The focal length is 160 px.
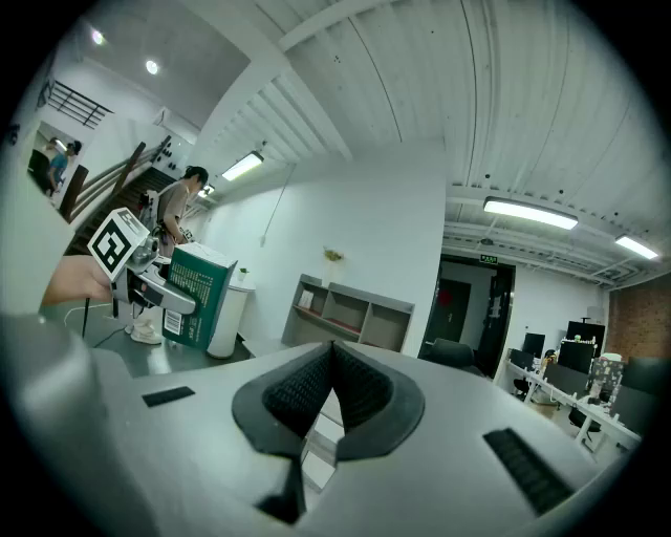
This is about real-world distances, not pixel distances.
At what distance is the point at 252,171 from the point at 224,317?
9.055 ft

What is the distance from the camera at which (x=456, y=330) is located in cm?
421.1

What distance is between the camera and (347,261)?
1.28 metres

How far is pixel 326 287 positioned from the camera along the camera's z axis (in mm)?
1191

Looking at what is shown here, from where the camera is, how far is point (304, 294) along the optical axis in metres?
1.33

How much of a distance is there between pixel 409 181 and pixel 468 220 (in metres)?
1.74

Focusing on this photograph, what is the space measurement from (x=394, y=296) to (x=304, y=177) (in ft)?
6.10

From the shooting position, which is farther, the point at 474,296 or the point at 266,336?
the point at 474,296

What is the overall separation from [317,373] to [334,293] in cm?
109.1

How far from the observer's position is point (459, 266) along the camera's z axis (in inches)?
181.31

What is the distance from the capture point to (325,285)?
124.5cm

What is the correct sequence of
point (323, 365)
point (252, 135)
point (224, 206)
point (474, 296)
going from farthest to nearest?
point (474, 296) > point (224, 206) > point (252, 135) > point (323, 365)

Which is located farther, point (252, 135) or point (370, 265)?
point (252, 135)

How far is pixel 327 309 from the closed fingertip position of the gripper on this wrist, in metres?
1.06

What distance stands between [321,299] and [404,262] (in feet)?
2.33

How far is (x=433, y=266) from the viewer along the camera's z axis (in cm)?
95.1

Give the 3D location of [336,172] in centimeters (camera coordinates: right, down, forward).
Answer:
(0.9, -106.9, 166.8)

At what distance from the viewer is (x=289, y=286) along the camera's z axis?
152.9 cm

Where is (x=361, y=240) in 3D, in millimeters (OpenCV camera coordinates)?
(212, -202, 1270)

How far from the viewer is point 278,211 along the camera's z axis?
2.02 metres

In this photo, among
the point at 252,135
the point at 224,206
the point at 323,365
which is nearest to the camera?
the point at 323,365

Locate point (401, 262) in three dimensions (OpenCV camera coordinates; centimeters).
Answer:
(46.3, -1.9, 106.6)

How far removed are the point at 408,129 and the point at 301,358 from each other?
6.323 ft

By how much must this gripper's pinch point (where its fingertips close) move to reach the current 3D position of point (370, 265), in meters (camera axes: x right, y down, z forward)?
(0.274, -0.050, 1.067)

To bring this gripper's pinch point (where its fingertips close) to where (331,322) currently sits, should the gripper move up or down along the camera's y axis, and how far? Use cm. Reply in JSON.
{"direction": "down", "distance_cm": 34.5}

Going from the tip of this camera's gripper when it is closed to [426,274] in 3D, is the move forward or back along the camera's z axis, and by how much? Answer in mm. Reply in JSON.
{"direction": "forward", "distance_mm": 856}

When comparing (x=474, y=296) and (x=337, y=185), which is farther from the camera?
(x=474, y=296)
